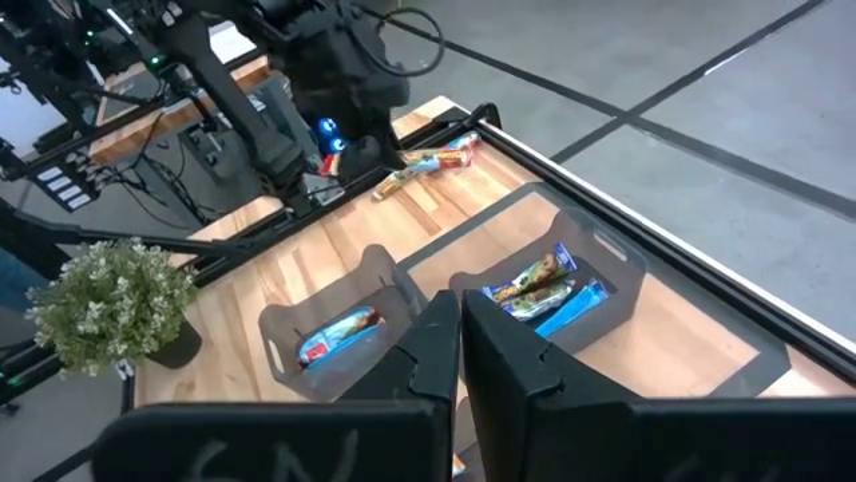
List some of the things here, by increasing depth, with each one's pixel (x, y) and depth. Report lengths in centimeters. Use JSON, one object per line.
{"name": "snack bar wrapper", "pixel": [594, 293], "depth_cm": 52.4}
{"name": "snack bar wrapper", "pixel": [526, 307], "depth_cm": 53.5}
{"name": "potted plant", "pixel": [125, 300], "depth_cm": 53.9}
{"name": "snack bar wrapper", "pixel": [558, 263], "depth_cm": 57.1}
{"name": "snack bar wrapper", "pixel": [340, 334], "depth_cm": 59.2}
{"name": "snack bar wrapper", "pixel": [456, 158], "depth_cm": 80.6}
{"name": "blue snack bar", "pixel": [471, 138], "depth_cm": 83.5}

